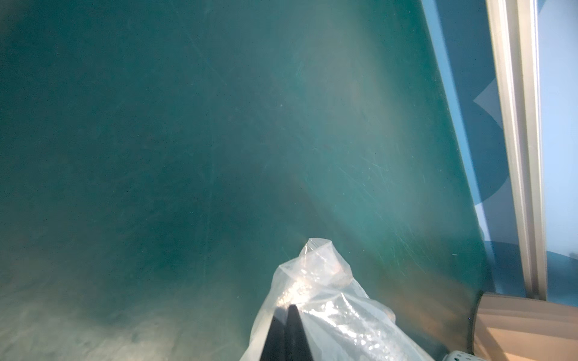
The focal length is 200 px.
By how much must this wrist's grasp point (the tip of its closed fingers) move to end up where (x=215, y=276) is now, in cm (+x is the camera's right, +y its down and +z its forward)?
(-4.1, -0.6, 2.5)

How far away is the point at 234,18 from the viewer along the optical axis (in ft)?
0.40

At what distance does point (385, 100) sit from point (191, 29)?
19.3 cm

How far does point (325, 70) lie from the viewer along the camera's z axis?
0.17 meters

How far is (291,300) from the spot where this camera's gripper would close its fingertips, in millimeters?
38

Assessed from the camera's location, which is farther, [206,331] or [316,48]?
[316,48]

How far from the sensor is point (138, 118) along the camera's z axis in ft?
0.32

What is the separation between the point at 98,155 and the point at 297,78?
128 millimetres

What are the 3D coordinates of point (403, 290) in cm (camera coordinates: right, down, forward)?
(14.9, 11.2, 25.3)

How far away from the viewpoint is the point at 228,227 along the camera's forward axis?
0.406 feet

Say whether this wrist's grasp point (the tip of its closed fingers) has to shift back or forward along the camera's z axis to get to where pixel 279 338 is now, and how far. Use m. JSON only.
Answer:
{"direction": "back", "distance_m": 0.023}

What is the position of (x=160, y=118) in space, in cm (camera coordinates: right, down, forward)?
(-6.3, -3.7, 10.3)

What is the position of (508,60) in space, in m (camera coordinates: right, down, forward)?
(0.234, -0.133, 0.213)

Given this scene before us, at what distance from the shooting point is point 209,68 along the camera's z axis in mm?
115

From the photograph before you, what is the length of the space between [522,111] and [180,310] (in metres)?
0.39

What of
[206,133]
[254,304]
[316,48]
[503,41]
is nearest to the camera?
[206,133]

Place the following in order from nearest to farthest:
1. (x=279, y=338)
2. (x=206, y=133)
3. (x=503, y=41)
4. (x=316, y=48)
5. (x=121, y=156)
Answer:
(x=279, y=338), (x=121, y=156), (x=206, y=133), (x=316, y=48), (x=503, y=41)

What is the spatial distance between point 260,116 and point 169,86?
0.05 meters

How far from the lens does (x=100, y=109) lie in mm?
90

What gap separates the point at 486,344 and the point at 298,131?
0.57 m

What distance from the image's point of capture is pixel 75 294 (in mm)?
87

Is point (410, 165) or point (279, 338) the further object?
point (410, 165)

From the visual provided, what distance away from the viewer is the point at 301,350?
67mm

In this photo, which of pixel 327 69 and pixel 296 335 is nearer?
pixel 296 335

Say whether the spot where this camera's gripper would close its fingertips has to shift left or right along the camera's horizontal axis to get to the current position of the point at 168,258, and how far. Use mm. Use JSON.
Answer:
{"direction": "left", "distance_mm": 62}

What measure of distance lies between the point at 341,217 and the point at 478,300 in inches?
20.20

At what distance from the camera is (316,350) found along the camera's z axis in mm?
119
